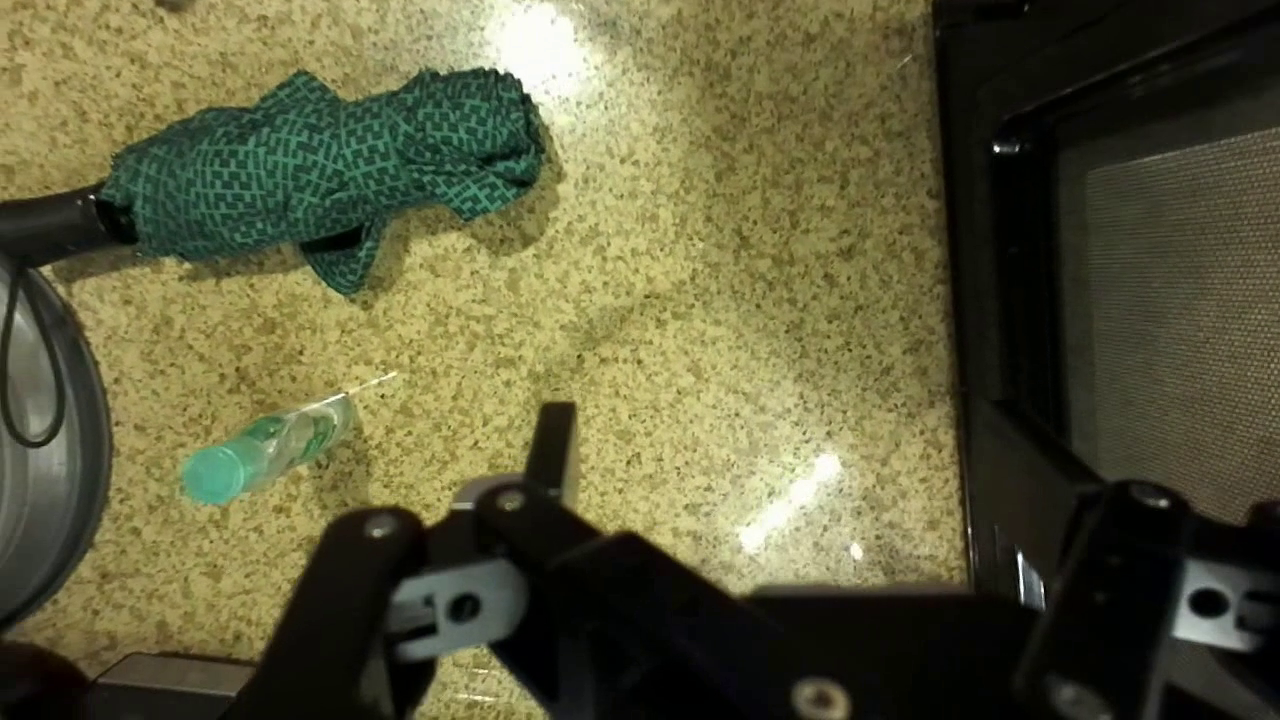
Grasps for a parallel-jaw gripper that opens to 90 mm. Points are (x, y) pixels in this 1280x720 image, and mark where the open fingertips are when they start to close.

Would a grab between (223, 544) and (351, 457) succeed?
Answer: No

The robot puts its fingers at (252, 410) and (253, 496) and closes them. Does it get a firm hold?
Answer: Yes

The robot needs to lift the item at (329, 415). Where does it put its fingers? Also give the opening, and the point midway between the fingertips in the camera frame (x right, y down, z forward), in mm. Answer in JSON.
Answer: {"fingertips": [[232, 406], [280, 503]], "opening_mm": 48, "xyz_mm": [-173, 42, 328]}

